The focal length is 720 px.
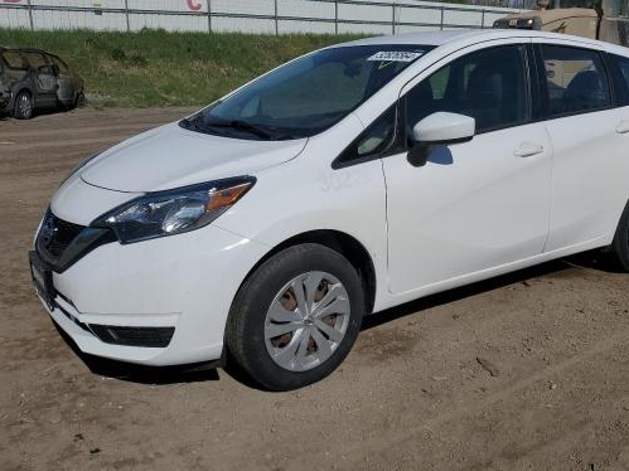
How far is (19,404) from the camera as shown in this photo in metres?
3.51

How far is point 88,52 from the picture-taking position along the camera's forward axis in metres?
25.8

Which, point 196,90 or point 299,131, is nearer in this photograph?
point 299,131

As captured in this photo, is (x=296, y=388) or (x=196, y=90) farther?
(x=196, y=90)

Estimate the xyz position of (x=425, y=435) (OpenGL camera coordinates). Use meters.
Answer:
(0.50, -0.90, -3.21)

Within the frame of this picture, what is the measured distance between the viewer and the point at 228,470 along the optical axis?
2.99 meters

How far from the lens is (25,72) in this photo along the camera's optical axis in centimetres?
1627

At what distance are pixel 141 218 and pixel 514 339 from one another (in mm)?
2270

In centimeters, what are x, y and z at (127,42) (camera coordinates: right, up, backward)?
(-715, 742, -2782)

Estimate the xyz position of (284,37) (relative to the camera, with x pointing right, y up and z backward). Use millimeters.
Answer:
(-1373, 9051, -32780)

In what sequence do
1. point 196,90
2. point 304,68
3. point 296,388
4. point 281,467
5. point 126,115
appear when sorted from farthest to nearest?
point 196,90 → point 126,115 → point 304,68 → point 296,388 → point 281,467

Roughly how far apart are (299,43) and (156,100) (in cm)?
1237

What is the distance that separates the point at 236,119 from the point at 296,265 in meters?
1.32

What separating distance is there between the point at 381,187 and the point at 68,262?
155 cm

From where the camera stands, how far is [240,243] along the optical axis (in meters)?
3.23

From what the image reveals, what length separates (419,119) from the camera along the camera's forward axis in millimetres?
3867

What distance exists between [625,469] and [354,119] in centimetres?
205

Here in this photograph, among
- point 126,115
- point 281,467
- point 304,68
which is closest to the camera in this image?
point 281,467

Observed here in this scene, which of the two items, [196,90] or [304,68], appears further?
[196,90]

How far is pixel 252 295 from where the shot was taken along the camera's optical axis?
10.8 ft

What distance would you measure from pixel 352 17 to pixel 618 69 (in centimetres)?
3129

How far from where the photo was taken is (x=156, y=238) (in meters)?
3.23

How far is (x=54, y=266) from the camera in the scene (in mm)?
3494
